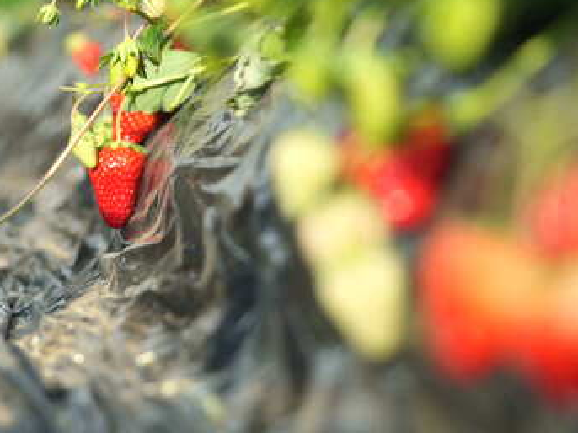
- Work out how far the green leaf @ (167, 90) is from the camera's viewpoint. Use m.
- Approximately 0.511 m.
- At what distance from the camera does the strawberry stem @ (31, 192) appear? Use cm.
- 51.2 cm, roughly.
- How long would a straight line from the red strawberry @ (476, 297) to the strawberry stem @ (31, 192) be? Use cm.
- approx 24.5 cm
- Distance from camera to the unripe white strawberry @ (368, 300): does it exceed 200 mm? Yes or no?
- yes
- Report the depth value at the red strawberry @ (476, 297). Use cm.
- Its depth is about 31.3 cm.
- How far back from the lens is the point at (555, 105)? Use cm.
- That's 32.0 cm.
